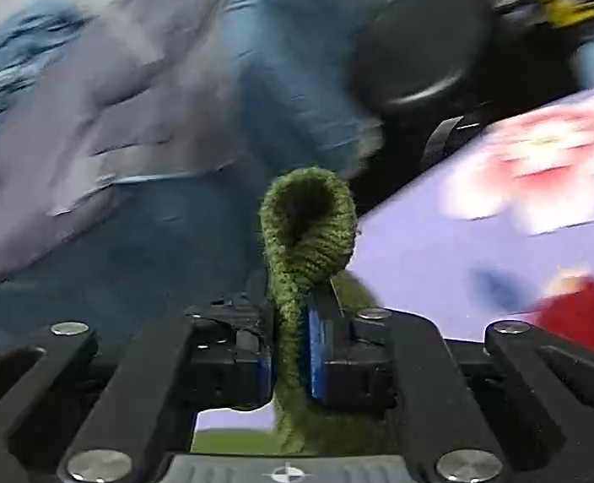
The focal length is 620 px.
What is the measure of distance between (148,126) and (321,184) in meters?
0.760

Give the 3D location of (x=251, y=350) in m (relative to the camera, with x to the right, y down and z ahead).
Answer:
(-0.007, 0.017, 0.097)

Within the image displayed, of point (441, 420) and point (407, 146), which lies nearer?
point (441, 420)

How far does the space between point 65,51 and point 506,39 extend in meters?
0.966

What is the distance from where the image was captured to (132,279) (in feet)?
3.510

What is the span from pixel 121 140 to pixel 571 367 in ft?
2.747

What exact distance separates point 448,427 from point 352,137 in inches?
37.17

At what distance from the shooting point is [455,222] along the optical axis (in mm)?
426

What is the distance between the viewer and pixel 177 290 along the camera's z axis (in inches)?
41.96

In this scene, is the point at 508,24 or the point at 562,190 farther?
the point at 508,24

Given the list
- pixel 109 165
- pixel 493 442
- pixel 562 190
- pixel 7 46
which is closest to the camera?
pixel 493 442

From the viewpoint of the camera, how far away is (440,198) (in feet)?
1.459

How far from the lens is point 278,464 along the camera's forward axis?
0.203 ft

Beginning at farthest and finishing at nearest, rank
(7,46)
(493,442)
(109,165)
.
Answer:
(7,46), (109,165), (493,442)

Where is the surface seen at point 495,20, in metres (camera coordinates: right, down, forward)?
(0.335, -0.359, 0.976)

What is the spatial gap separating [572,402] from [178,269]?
980mm

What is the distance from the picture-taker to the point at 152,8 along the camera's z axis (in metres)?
1.024

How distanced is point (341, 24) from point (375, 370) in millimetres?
1071

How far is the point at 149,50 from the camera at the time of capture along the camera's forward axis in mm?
938

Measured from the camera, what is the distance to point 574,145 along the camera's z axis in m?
0.392

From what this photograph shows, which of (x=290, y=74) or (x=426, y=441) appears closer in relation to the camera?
(x=426, y=441)

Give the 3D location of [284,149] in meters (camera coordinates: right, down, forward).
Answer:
(-0.018, -0.139, 0.948)

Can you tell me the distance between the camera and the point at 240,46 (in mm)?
867
